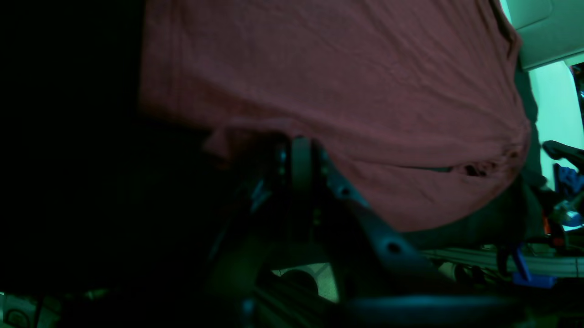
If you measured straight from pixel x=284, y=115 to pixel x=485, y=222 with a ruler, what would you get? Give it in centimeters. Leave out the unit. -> 40.1
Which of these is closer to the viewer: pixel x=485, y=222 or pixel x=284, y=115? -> pixel x=284, y=115
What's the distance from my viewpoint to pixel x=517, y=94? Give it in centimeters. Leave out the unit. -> 53.0
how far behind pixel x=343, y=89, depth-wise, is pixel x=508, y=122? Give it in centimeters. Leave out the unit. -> 24.4
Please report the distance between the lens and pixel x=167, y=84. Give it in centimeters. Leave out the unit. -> 15.5
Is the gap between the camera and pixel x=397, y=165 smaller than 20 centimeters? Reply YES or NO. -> NO.
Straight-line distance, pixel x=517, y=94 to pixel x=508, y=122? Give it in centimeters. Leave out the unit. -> 10.3
